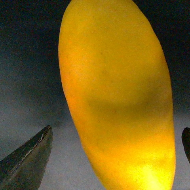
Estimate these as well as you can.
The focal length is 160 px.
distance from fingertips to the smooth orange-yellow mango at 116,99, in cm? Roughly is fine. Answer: approximately 4 centimetres
